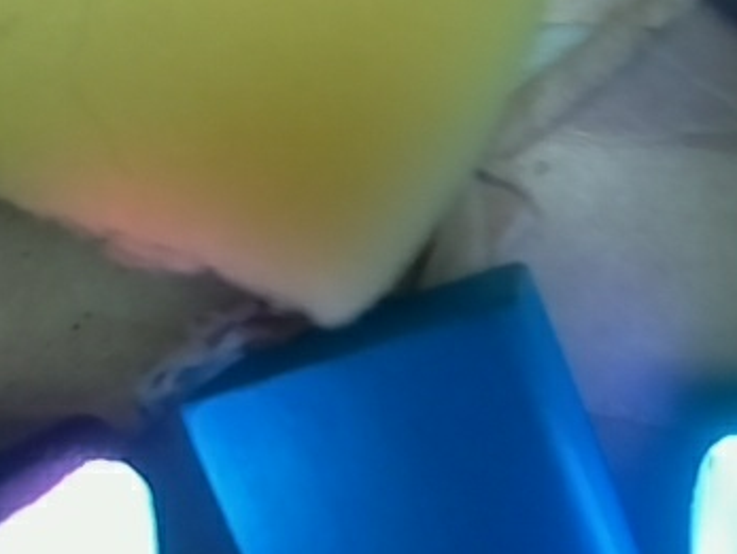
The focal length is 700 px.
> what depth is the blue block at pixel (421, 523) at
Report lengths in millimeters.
54 mm
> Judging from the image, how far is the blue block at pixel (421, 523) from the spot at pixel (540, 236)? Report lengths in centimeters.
3.1 cm
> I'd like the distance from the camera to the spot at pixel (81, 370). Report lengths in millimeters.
74 mm
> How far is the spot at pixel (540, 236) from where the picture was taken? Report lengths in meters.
0.070 m
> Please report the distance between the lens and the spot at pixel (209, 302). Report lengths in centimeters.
7.3 cm
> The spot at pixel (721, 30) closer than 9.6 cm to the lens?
yep
